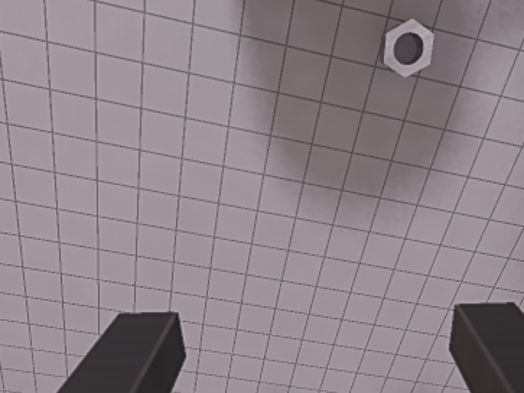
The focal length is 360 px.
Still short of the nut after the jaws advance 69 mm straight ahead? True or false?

true

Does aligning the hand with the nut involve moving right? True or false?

true

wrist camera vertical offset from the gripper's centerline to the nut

up 68 mm

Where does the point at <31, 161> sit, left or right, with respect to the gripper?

left

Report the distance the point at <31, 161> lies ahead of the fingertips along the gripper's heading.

95 mm

